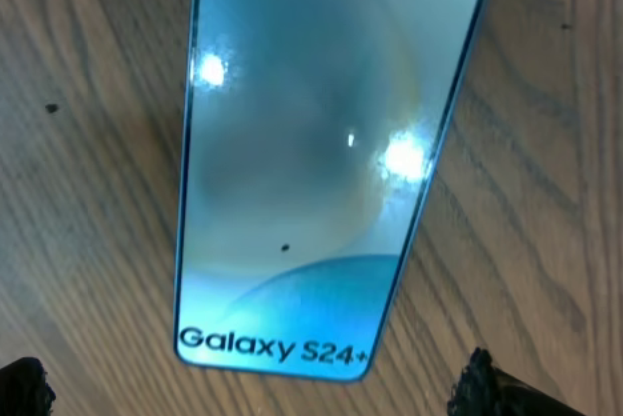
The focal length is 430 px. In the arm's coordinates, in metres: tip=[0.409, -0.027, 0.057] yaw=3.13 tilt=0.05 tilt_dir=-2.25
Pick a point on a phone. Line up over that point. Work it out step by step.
Phone: at (325, 68)
Going straight down, the gripper lands at: (252, 266)
Error right in the picture ~ 0.019 m
Error up in the picture ~ 0.062 m
Picture right, in the arm's axes = (cos(yaw), sin(yaw)) = (cos(3.13), sin(3.13)) = (-1.000, 0.012)
Picture up, in the arm's axes = (-sin(yaw), cos(yaw)) = (-0.012, -1.000)
Move = error right * picture right + error up * picture up = 0.019 * (-1.000, 0.012) + 0.062 * (-0.012, -1.000) = (-0.020, -0.062) m
New position = tip + move = (0.409, -0.027) + (-0.020, -0.062) = (0.389, -0.089) m
Distance to move = sqrt((-0.020)**2 + (-0.062)**2) = 0.065 m
Lined up before moving (within 0.02 m)? 0.065 >= 0.02, so no
